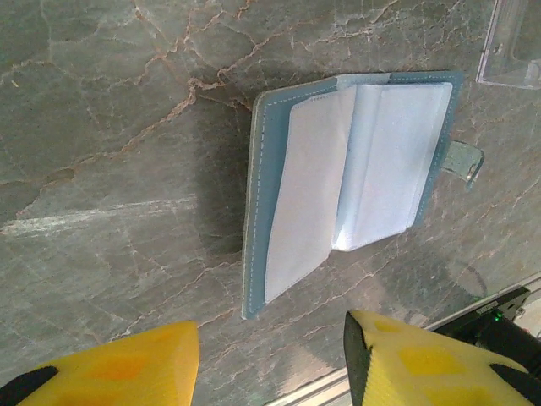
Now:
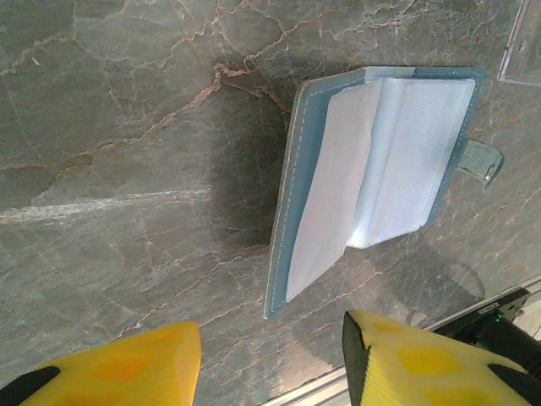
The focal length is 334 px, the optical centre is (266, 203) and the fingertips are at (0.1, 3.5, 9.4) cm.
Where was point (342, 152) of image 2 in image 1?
[314, 158]
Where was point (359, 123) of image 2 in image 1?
[331, 130]
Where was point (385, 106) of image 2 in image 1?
[360, 112]
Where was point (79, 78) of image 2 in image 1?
[58, 97]
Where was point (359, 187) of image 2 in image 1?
[339, 191]
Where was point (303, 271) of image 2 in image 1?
[282, 273]
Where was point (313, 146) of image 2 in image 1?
[277, 153]
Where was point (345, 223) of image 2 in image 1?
[326, 227]
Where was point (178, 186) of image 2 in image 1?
[160, 196]
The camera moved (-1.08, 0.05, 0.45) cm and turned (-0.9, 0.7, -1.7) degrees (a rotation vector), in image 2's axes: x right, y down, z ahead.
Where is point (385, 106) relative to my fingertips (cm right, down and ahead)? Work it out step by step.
Match in image 1: (360, 112)
Lens distortion: small
Without the rotation = (360, 112) rotated by (0.9, -0.7, 1.7) degrees = (359, 109)
Disparity in x = 359 − 385 = -26 px
Pixels from centre = 359 − 266 = 93 px
Depth = (focal length × move right − pixels from centre × move ahead) / disparity = (334 × (-1.08) − 93 × 0.45) / (-26) = (-360.72 − 41.85) / (-26) = -402.57 / (-26) = 15.5 cm
Right of the camera = (x − centre x) × depth / focal length = (385 − 266) × 15.5 / 334 = 5.5 cm
Down from the camera = (y − centre y) × depth / focal length = (106 − 203) × 15.5 / 334 = -4.5 cm
From the fingertips = (right, down, depth) − fingertips = (5.5, -4.5, 15.5) − (0.1, 3.5, 9.4) = (5.4, -8.0, 6.1) cm
Would closing now pinch that exact spot? no
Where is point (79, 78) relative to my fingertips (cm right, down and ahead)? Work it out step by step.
Match in image 1: (58, 97)
Lens distortion: small, but the point shifts too little to triangulate reliably
Depth by eye ≈ 10.2 cm
Right of the camera = (x − centre x) × depth / focal length = (79 − 266) × 10.2 / 334 = -5.7 cm
Down from the camera = (y − centre y) × depth / focal length = (78 − 203) × 10.2 / 334 = -3.8 cm
From the fingertips = (right, down, depth) − fingertips = (-5.7, -3.8, 10.2) − (0.1, 3.5, 9.4) = (-5.8, -7.3, 0.8) cm
Would closing now pinch that exact spot? no
